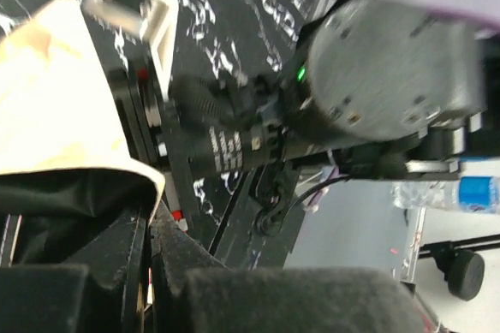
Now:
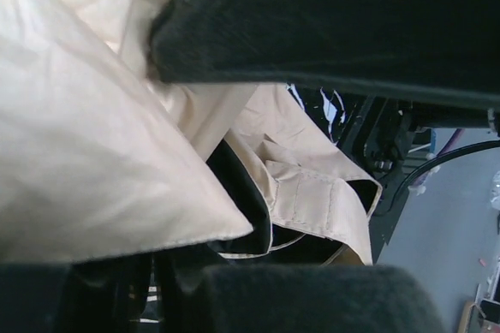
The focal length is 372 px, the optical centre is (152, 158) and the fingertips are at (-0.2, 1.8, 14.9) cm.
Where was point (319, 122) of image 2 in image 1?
[216, 183]
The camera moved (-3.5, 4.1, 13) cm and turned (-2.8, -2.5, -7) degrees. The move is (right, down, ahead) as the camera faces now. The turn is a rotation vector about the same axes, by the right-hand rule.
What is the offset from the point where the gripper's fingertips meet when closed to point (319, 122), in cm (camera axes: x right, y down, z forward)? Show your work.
Match in image 1: (216, 183)
Lens distortion: small
With the camera's turn undone = (216, 183) rotated by (2.8, 2.5, 7) degrees = (230, 174)
Parallax in x = 230 − 319 = -89 px
Pixels from centre = 230 − 152 = 78 px
Depth = (focal length × move right − pixels from centre × move ahead) / parallax = (372 × (-3.5) − 78 × 13) / (-89) = (-1302 − 1014) / (-89) = -2316 / (-89) = 26.0 cm
Right of the camera = (x − centre x) × depth / focal length = (319 − 152) × 26.0 / 372 = 11.7 cm
Down from the camera = (y − centre y) × depth / focal length = (122 − 158) × 26.0 / 372 = -2.5 cm
Offset = (right, down, depth) − fingertips = (11.7, -2.5, 26.0) − (-0.2, 1.8, 14.9) = (11.9, -4.3, 11.1) cm
Would the fingertips close on that exact spot? no
